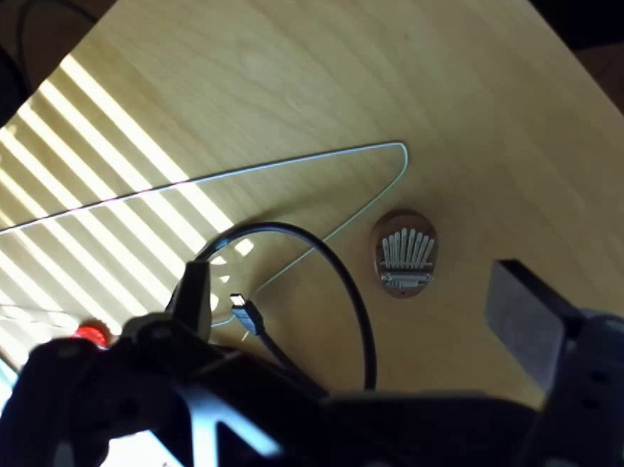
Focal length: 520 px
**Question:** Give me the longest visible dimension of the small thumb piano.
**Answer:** 7.1cm.

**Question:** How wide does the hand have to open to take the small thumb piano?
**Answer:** 4.9cm.

